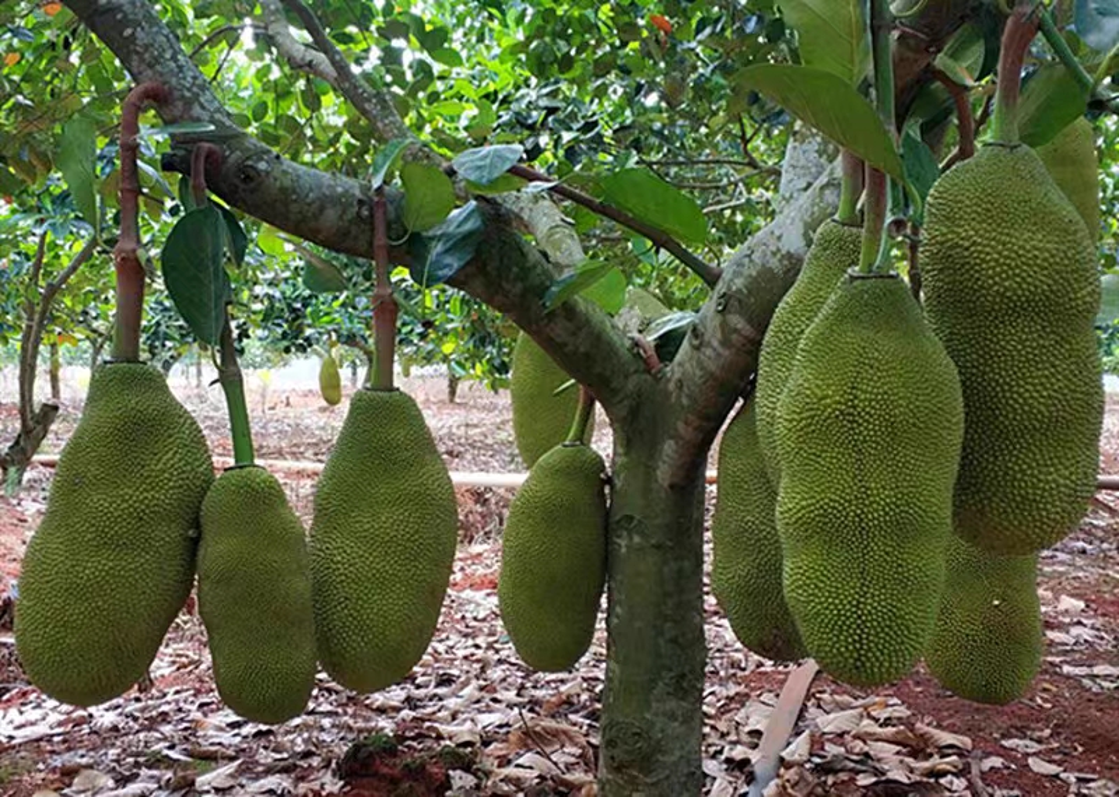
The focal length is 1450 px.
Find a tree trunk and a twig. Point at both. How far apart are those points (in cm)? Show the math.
Tree trunk: at (655, 629), depth ≈ 200.7 cm
Twig: at (624, 220), depth ≈ 182.6 cm
Gap in the image plane ≈ 54.7 cm
Depth gap = 200.7 - 182.6 = 18.1 cm
Straight-line distance = √(gap in the image plane² + depth gap²) = √(54.7² + 18.1²) = 57.6 cm
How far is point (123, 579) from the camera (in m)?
1.544
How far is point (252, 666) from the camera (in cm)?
157.5
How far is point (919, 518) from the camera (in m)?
1.267
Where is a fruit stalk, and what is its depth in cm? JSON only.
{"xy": [130, 228], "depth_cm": 158.2}
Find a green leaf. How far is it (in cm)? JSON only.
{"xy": [827, 109], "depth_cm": 123.5}
